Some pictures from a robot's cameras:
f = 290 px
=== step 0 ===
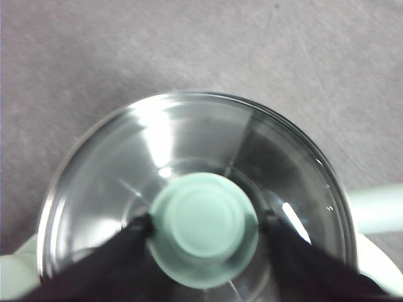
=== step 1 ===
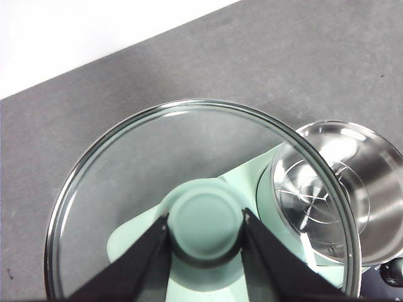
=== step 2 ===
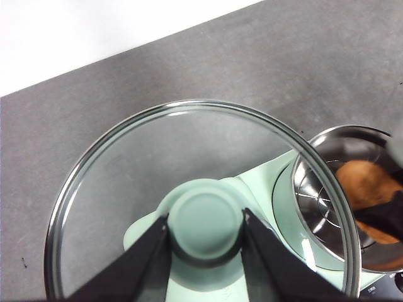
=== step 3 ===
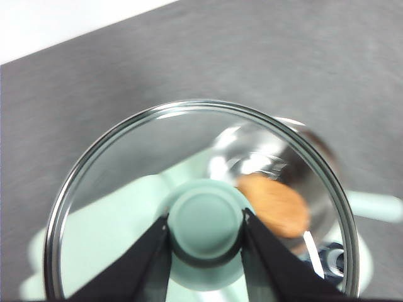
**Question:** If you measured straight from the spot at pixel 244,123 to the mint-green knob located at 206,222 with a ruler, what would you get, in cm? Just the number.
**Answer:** 10.9

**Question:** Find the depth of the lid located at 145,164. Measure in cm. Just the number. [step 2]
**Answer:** 46.3

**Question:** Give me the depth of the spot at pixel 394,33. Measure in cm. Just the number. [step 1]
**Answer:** 57.0

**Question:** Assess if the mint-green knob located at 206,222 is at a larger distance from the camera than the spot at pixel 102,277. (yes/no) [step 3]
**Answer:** Yes

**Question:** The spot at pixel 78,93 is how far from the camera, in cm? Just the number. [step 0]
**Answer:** 32.7

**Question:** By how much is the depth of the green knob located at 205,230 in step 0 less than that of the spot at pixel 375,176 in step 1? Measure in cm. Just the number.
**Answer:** 22.6

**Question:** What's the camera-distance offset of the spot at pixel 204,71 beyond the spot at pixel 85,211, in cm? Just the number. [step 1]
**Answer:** 10.2

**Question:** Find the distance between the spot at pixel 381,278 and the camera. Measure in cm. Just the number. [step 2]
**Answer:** 34.8

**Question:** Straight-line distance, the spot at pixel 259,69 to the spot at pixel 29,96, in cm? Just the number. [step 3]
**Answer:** 39.5

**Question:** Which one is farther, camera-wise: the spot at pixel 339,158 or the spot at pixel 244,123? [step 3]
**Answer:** spot at pixel 339,158

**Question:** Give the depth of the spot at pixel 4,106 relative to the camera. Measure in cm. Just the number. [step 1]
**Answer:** 48.5

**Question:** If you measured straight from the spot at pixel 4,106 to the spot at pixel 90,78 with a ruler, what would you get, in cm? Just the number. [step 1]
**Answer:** 14.7

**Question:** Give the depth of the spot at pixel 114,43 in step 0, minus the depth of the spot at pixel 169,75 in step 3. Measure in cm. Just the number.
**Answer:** -15.6

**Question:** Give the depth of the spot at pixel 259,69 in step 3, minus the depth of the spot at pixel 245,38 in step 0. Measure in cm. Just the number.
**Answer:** 17.2

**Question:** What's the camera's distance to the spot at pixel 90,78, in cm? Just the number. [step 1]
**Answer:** 51.0

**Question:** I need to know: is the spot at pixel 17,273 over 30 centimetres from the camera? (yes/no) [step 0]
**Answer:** No

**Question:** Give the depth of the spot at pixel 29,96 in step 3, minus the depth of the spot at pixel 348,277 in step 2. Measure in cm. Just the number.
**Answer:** 31.6

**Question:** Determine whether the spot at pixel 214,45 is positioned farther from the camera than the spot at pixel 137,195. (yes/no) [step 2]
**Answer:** Yes

